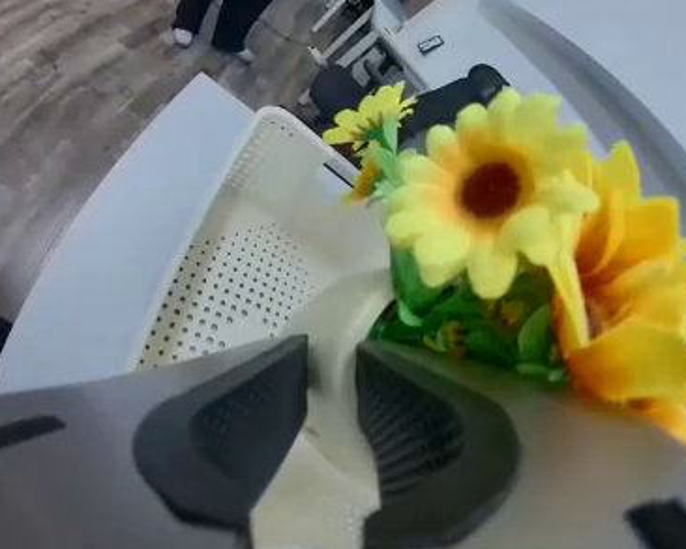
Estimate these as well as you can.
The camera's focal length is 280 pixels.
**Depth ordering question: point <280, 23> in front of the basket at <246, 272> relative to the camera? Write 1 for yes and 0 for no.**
0

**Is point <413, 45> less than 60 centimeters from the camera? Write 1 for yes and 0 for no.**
0

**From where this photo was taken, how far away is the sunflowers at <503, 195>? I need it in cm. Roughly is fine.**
8 centimeters

